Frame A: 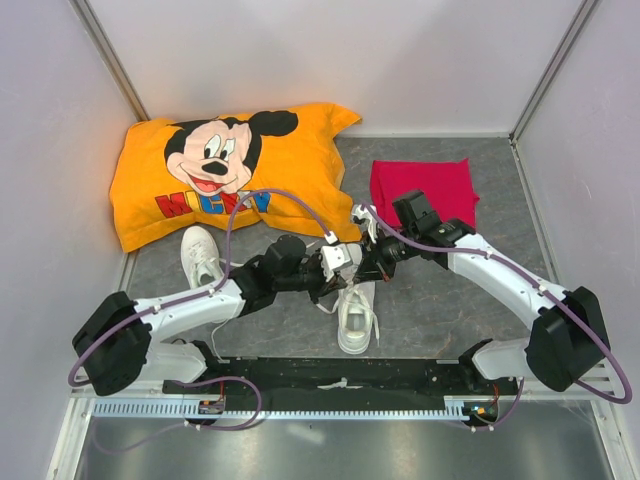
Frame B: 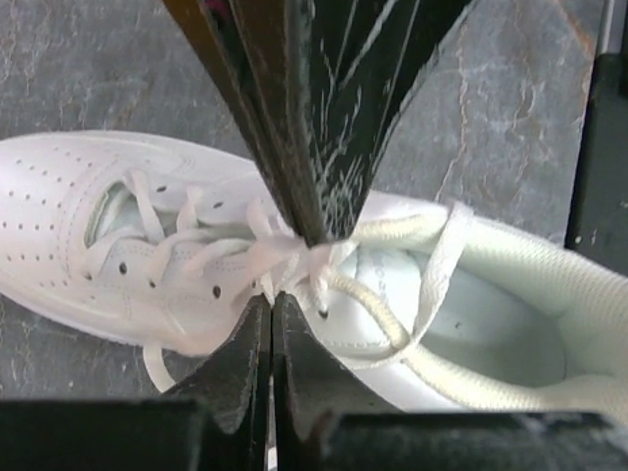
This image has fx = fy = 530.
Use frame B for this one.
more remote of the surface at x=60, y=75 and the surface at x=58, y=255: The surface at x=60, y=75
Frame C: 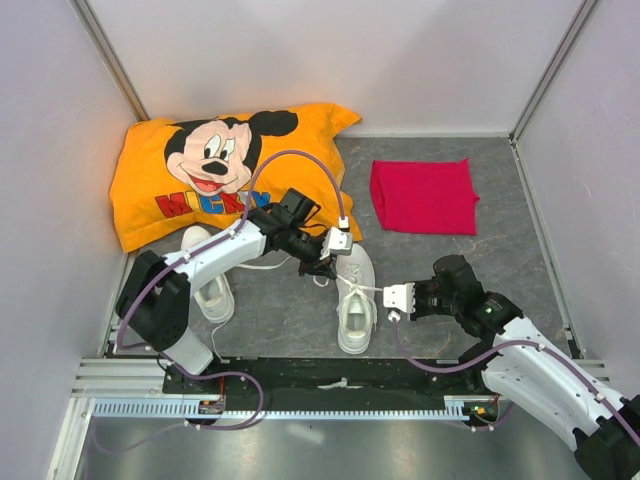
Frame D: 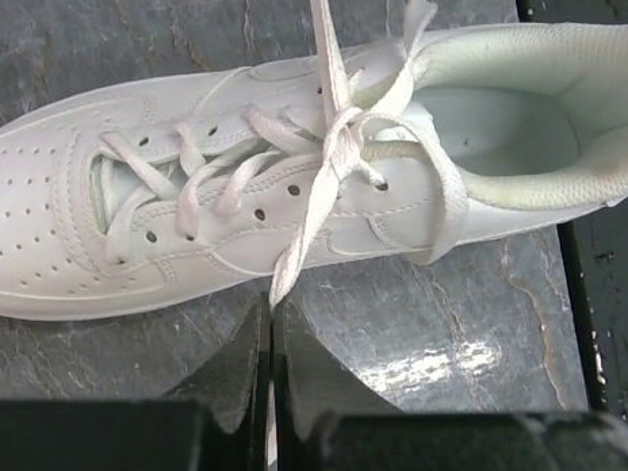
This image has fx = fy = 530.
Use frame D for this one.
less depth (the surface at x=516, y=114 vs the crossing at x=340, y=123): The crossing at x=340, y=123
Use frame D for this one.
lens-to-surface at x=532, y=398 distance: 0.273m
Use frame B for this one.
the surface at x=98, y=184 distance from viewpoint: 0.198m
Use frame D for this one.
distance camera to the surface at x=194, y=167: 0.170m
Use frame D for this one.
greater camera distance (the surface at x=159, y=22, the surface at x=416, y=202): The surface at x=159, y=22
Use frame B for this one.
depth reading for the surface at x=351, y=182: 0.111m
